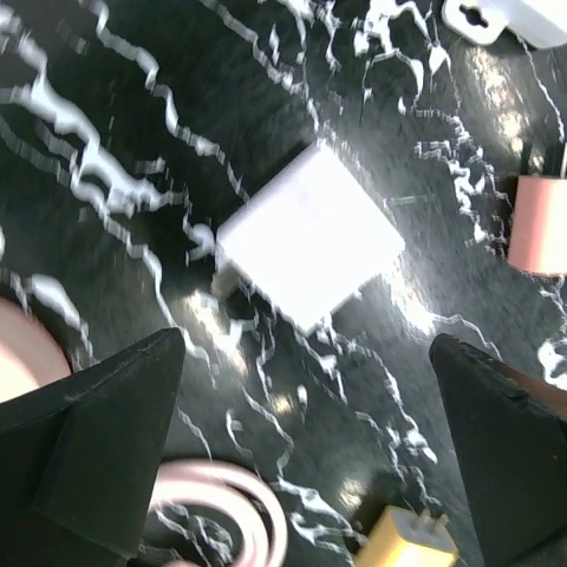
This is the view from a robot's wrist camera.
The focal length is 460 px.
Relative to my fingertips, how far to the side is the small yellow charger?
It's 49 millimetres to the right.
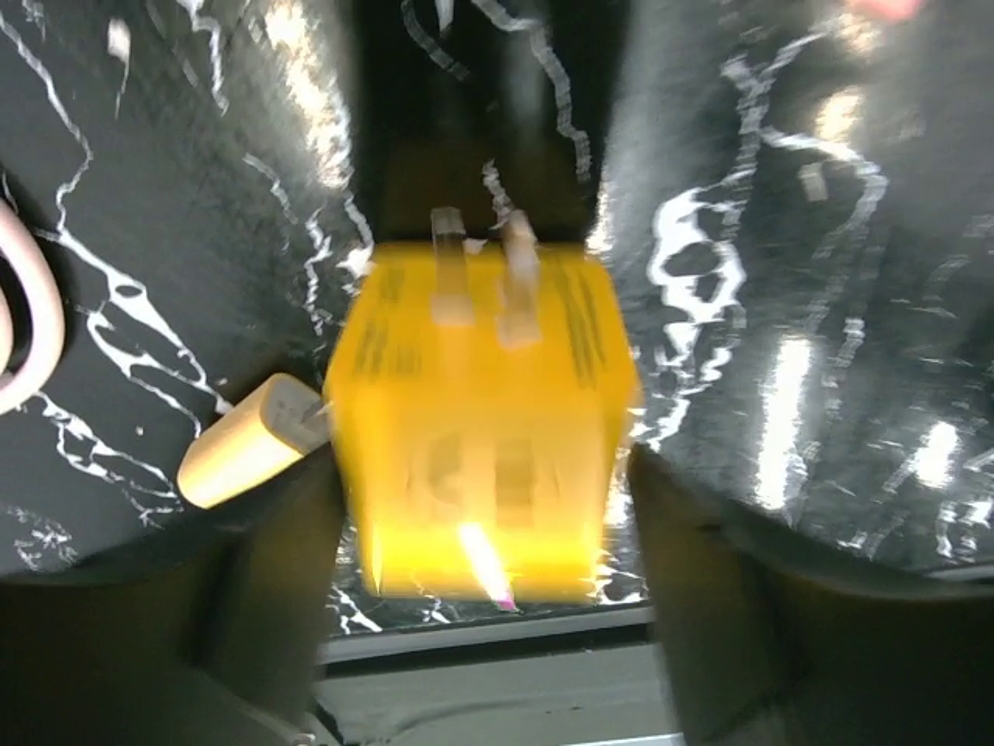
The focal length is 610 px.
Relative to my fingertips, how far to the side is the yellow plug at (271, 431)?
It's 63 millimetres to the left.
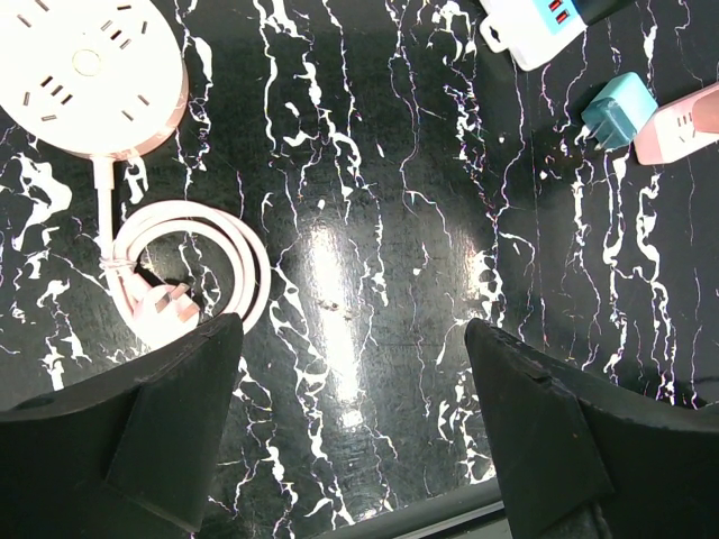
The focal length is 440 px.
Relative to my fingertips, how far to the side is the teal plug?
It's 202 millimetres to the right.
